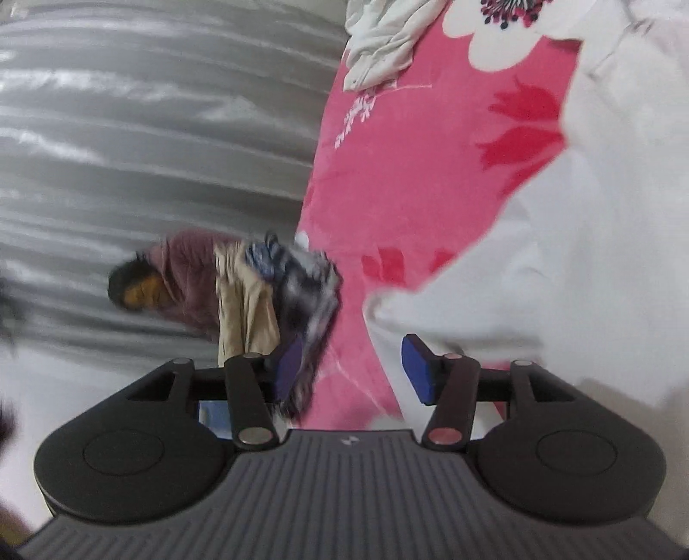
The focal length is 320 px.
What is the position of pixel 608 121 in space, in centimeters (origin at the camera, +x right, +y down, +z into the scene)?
(14.1, -8.6, 11.9)

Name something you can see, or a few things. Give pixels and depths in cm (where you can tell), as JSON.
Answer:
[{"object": "grey curtain", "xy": [151, 129]}, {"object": "white garment", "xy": [581, 259], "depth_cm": 13.7}, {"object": "pink blanket", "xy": [409, 181], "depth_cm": 28.1}]

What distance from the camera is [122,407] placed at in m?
0.058

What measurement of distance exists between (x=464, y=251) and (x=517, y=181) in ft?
0.202

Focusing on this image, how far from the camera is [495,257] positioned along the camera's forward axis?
0.627ft

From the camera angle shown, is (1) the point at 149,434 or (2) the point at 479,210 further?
(2) the point at 479,210

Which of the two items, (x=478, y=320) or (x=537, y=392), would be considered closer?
(x=537, y=392)

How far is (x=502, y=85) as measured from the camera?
189 millimetres

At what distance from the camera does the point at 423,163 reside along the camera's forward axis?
26.7 cm

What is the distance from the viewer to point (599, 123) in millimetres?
124

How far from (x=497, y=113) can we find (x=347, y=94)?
1.052ft

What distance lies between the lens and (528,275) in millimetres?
167

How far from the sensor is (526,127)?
6.82 inches

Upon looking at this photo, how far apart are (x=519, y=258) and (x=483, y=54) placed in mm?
178

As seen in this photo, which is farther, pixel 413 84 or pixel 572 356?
pixel 413 84

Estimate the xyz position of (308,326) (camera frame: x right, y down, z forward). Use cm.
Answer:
(-5.2, 5.8, 38.6)

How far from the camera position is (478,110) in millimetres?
211
